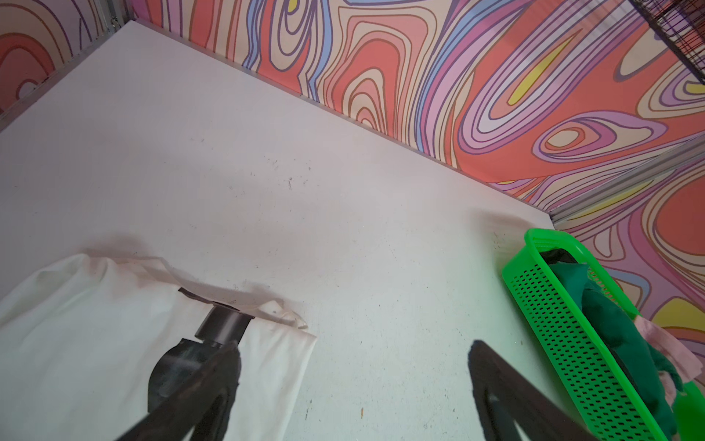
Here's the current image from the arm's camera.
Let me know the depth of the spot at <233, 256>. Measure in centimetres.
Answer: 31.4 centimetres
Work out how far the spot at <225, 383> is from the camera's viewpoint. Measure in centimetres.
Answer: 8.7 centimetres
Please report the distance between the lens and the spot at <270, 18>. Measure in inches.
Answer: 17.4 inches
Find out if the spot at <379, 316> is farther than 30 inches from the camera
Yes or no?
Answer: No
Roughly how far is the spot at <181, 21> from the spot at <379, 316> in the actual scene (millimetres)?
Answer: 594 millimetres
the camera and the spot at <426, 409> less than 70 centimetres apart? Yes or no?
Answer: Yes
